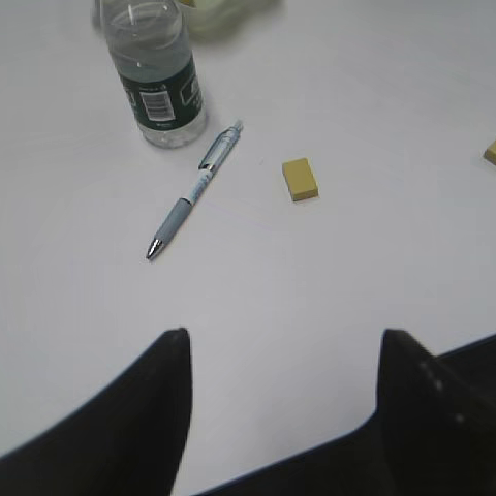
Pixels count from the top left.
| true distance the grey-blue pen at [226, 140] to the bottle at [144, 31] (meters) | 0.114 |
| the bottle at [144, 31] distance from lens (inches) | 13.8 |
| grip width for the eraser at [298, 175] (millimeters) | 21 |
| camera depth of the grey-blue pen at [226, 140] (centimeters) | 43.6 |
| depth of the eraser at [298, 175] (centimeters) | 40.6 |
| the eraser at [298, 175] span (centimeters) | 3.4 |
